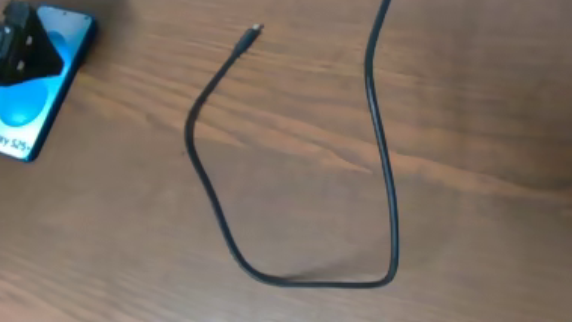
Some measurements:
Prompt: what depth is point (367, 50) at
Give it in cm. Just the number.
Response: 42.2

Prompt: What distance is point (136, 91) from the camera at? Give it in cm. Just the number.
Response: 45.9

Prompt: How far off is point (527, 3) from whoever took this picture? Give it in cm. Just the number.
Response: 40.7

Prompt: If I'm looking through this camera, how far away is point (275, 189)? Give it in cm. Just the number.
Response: 40.0

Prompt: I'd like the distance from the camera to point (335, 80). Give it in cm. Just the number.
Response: 42.0

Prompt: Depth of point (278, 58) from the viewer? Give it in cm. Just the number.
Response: 43.9

